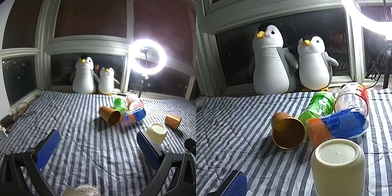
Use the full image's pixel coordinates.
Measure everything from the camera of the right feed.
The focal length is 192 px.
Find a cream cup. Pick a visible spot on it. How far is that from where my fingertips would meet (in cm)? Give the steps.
Where the fingertips would meet: pixel (323, 169), depth ≈ 12.9 cm
Cream cup: pixel (338, 177), depth ≈ 22.2 cm
Ahead = object depth − fingertip depth = 22.2 − 12.9 = 9.3 cm
Right of the fingertips ≈ 1.9 cm
Down from the fingertips ≈ 3.6 cm
Distance = √(ahead² + right² + down²) = √(9.3² + 1.9² + 3.6²) = 10.2 cm
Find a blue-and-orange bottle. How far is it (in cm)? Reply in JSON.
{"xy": [339, 127], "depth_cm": 38.6}
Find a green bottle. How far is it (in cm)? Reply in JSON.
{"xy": [318, 104], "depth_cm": 46.5}
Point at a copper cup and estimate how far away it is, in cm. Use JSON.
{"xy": [287, 134], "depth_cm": 42.9}
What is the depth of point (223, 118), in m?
0.600
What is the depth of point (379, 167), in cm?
33.3
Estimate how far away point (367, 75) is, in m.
0.750
